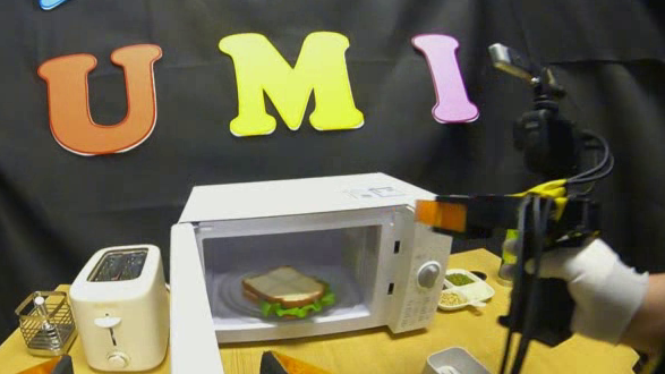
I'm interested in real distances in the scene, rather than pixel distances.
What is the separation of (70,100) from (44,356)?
24.76 inches

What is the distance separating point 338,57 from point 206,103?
36.7cm

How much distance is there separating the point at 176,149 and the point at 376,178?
443mm

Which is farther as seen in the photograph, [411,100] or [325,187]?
[411,100]

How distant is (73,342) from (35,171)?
0.468 m

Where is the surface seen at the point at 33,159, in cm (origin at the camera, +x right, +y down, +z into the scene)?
(-64.9, -8.5, 59.9)

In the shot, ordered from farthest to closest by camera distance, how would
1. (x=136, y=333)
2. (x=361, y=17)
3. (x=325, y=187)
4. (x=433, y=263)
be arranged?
1. (x=361, y=17)
2. (x=325, y=187)
3. (x=433, y=263)
4. (x=136, y=333)

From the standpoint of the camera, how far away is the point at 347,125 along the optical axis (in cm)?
90.6

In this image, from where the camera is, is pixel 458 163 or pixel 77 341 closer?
pixel 77 341

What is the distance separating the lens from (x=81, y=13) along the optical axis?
626 mm

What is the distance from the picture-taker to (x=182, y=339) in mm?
176

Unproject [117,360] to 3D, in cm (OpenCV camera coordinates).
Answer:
(-26.5, 27.2, 36.9)

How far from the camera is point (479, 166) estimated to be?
41.45 inches

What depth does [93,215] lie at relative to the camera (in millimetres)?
674

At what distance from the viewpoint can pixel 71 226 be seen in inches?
25.66

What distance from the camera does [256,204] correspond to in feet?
1.677

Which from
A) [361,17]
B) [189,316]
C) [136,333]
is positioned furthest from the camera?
[361,17]

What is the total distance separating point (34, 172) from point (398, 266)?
779 millimetres

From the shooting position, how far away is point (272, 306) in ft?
1.722

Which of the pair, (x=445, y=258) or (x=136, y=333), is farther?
(x=445, y=258)

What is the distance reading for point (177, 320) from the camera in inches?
7.76

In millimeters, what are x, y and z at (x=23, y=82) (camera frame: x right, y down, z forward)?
(-669, -303, 572)

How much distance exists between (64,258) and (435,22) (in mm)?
1263
